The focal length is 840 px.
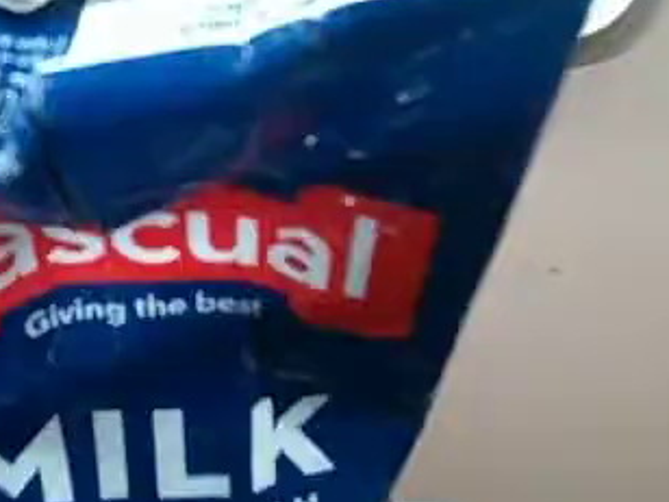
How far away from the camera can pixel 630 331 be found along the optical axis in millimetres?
365

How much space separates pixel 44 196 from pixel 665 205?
0.336 meters

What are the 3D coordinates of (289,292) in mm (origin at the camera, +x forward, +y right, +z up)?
(80, -4, -4)

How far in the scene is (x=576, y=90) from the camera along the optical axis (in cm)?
37.1

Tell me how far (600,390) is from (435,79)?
0.326 meters

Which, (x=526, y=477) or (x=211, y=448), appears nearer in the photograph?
(x=211, y=448)

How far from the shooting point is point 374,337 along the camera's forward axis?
0.086 metres

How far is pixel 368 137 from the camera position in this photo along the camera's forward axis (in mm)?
69

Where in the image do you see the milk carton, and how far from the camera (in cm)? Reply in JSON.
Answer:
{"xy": [148, 279], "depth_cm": 7.5}

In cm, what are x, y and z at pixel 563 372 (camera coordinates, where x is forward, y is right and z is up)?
(37.3, 9.3, -4.9)

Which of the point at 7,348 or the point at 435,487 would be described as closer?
the point at 7,348

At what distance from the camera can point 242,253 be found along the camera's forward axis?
0.248ft

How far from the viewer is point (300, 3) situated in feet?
0.205

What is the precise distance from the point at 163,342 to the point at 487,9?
4.2cm

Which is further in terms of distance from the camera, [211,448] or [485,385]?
[485,385]

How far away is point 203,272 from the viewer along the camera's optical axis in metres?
0.076

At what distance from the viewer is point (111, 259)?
72 mm
